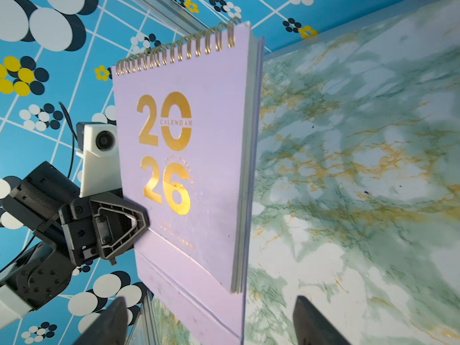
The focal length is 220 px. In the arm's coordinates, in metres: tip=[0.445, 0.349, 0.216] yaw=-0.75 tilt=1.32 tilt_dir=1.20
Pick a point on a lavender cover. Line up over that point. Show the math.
Lavender cover: at (184, 250)
Spot straight below the gripper: (401, 338)
Offset right in the picture: about -0.057 m
Offset up in the picture: about 0.048 m
Picture right, in the arm's axes = (cos(yaw), sin(yaw)) = (cos(-0.75), sin(-0.75)) = (0.732, -0.682)
Picture up, in the arm's axes = (-sin(yaw), cos(yaw)) = (0.682, 0.732)
Move = offset right * picture right + offset up * picture up = -0.057 * (0.732, -0.682) + 0.048 * (0.682, 0.732) = (-0.009, 0.074) m
Target = tip + move = (0.445, 0.349) + (-0.009, 0.074) = (0.436, 0.423) m
Length of the move = sqrt((-0.009)^2 + 0.074^2) = 0.075 m
Already lined up (within 0.02 m)? 0.075 >= 0.02, so no
